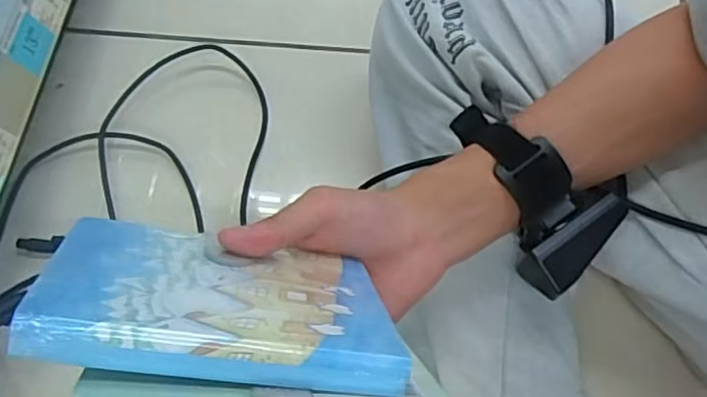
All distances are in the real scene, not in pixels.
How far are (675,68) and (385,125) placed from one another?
193mm

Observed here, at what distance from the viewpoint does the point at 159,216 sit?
53.9cm

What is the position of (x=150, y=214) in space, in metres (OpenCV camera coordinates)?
(-0.176, 0.013, 0.540)

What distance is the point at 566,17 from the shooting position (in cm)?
42.6

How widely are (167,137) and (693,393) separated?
1.548 feet

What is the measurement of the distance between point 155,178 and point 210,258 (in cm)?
28.0

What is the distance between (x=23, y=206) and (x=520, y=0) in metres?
0.441

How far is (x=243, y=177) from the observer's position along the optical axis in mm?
541

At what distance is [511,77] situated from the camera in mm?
411

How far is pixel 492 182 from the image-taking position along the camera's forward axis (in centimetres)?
35.3

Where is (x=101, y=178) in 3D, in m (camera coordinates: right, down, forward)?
(-0.225, -0.018, 0.555)

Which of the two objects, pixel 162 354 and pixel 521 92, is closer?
pixel 162 354

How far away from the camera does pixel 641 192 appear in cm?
39.5

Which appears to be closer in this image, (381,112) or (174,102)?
(381,112)

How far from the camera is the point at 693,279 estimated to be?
0.370 meters

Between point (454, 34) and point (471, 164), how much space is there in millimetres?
111

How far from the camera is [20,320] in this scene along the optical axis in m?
0.213

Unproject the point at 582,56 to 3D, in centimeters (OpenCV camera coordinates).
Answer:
(15.3, -9.5, 41.9)

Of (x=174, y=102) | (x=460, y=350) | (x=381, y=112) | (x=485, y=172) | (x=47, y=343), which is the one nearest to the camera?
(x=47, y=343)

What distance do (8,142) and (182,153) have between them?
0.137 m

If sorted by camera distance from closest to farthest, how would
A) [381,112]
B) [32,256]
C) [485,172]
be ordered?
[485,172] < [381,112] < [32,256]

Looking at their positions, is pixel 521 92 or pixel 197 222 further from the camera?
pixel 197 222

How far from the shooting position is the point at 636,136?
1.197 feet
